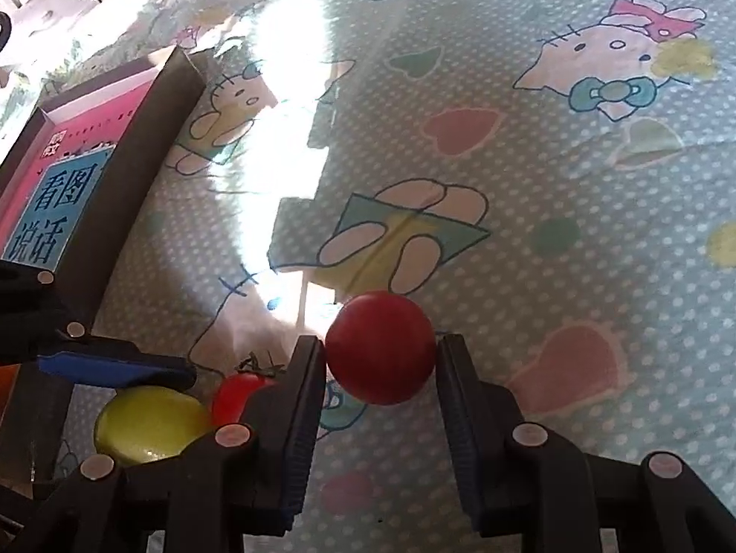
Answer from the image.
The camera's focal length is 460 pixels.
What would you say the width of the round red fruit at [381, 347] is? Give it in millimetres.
Roughly 29 millimetres.

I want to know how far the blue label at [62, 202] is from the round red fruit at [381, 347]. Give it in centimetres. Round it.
Roughly 31 centimetres.

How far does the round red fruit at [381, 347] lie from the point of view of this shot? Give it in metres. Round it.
Roughly 0.11 metres.

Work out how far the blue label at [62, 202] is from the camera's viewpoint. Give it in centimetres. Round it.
Roughly 29 centimetres.

